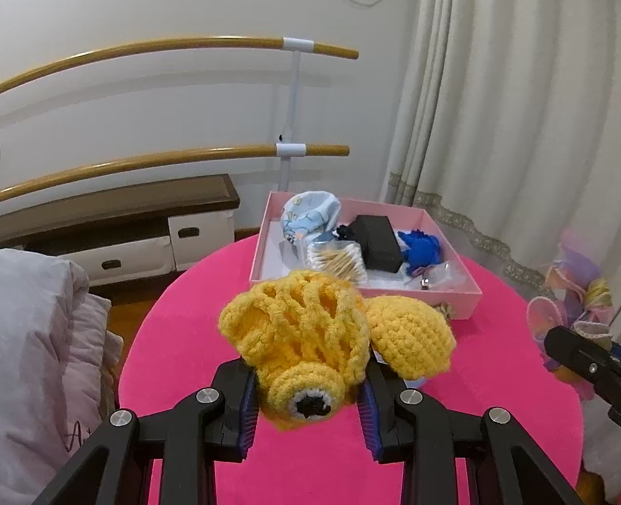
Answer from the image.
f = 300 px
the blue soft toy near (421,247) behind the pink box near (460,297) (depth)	9.6 cm
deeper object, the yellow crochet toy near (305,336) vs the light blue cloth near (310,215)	the light blue cloth
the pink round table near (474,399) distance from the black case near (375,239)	27.9 cm
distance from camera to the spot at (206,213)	122.8 cm
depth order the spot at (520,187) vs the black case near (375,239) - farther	the spot at (520,187)
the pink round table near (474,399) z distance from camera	27.4 cm
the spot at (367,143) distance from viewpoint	169.5 cm
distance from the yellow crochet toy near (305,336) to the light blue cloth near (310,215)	35.9 cm
